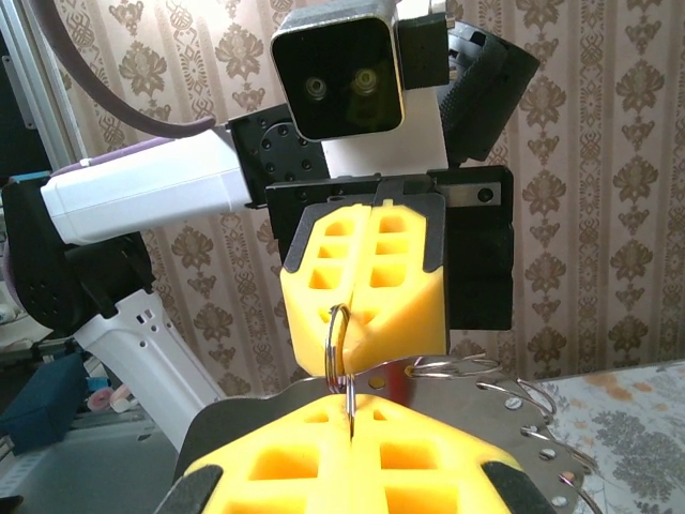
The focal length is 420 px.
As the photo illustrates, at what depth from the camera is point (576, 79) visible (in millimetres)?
601

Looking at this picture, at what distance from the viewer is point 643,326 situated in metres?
0.723

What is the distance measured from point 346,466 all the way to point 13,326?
53.43 inches

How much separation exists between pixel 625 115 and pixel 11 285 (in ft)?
2.560

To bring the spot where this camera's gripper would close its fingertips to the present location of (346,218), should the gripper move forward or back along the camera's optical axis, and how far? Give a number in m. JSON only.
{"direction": "forward", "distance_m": 0.052}

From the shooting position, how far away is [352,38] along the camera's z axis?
0.438ft

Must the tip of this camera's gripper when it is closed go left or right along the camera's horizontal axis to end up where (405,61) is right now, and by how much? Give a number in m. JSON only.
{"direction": "right", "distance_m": 0.020}

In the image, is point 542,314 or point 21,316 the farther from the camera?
point 21,316

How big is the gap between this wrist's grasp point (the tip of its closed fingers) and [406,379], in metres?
0.023

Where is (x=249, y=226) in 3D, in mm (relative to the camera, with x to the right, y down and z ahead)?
(-152, -48, 665)

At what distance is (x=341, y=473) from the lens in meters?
0.061

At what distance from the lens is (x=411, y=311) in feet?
0.370

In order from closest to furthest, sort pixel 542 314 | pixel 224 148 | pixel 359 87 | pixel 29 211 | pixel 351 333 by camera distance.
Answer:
pixel 351 333
pixel 359 87
pixel 224 148
pixel 29 211
pixel 542 314

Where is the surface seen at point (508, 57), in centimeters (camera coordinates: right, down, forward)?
(8.1, -9.9, 20.5)

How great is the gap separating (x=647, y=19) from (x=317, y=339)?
0.725m

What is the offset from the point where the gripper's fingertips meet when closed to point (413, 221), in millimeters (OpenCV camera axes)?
(21, -47, 44)

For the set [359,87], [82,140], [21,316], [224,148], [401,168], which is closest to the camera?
[359,87]

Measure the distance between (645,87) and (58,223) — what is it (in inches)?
29.65

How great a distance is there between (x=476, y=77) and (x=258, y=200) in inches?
5.63

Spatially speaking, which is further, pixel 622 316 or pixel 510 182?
pixel 622 316

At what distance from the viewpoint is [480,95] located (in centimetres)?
21.4

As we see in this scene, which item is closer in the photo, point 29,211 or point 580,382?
point 29,211

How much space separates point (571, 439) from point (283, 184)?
561 mm

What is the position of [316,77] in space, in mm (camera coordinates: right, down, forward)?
(-10, -62, 144)

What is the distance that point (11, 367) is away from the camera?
1061 mm

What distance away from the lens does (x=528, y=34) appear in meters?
0.583

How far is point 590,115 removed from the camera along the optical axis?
0.616 m
